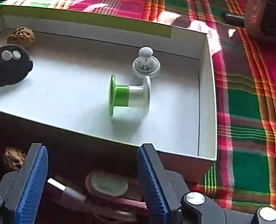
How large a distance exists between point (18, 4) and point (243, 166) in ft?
1.16

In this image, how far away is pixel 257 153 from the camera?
0.668ft

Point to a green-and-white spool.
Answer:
(128,97)

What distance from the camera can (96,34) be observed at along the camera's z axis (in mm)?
264

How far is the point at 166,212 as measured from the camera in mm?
78

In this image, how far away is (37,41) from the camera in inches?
10.26

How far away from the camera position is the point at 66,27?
0.26m

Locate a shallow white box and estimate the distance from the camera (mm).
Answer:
(209, 99), 202 mm

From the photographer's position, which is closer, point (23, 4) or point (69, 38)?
point (69, 38)

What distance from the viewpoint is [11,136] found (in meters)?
0.18

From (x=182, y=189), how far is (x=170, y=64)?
0.612 ft

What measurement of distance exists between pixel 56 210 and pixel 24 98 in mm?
106

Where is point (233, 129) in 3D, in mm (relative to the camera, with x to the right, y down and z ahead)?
(88, 17, 219)

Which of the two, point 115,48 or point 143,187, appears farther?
point 115,48

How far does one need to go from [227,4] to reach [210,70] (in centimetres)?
24.8

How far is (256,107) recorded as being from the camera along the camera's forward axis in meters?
0.24

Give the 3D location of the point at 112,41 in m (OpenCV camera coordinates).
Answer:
(-0.027, -0.077, 0.268)

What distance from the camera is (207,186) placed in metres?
0.18

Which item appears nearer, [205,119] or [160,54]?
[205,119]

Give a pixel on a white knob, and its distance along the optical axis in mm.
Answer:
[146, 63], 229 mm

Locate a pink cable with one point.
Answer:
[67, 194]
